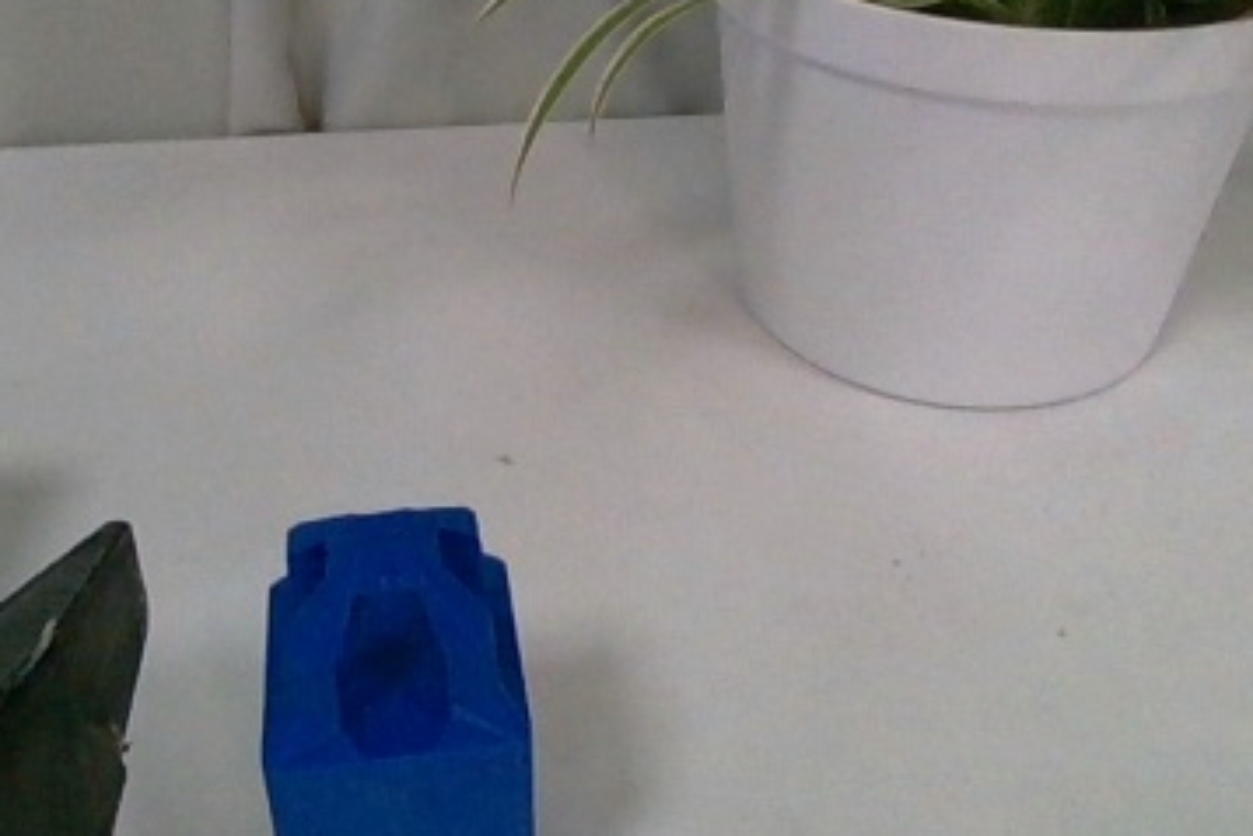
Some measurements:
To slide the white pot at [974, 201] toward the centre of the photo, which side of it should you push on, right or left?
right

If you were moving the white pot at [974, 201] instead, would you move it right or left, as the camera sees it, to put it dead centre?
left

